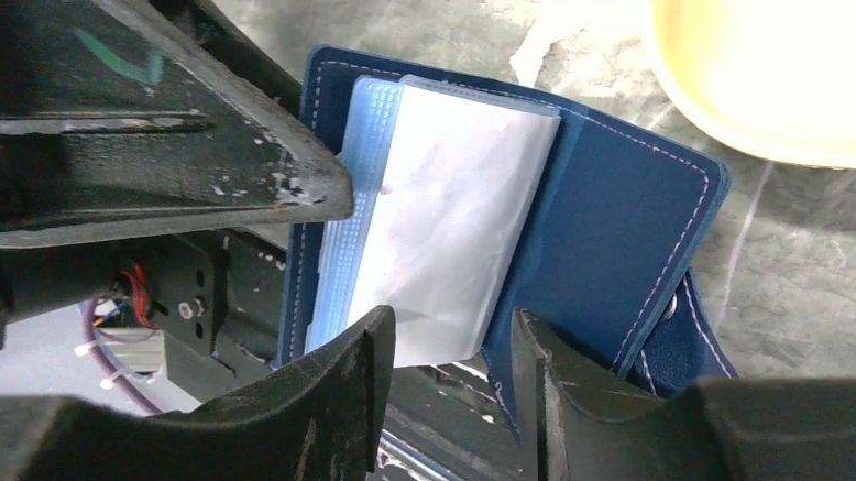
how far to the small dark blue folding wallet from the fingertips
Report lengths in centimeters. No need to be exact.
7 centimetres

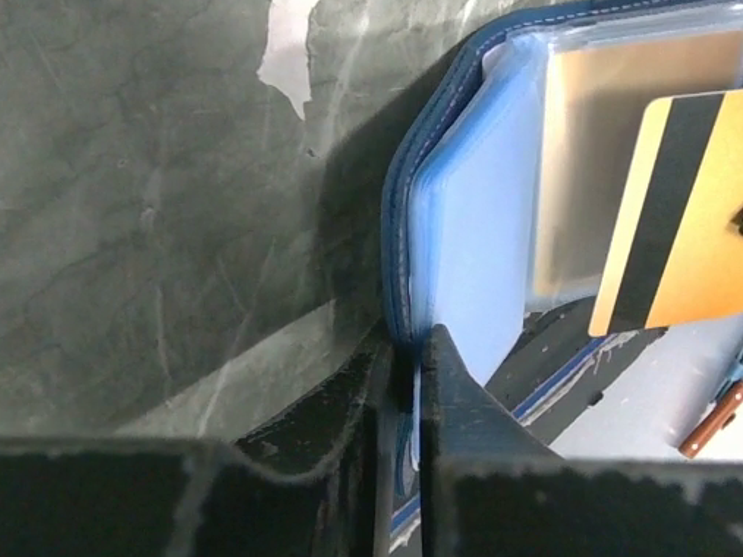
how far to the tan credit card at (732,142) from the fingertips
Report lengths in centimeters. No need to be exact.
9 centimetres

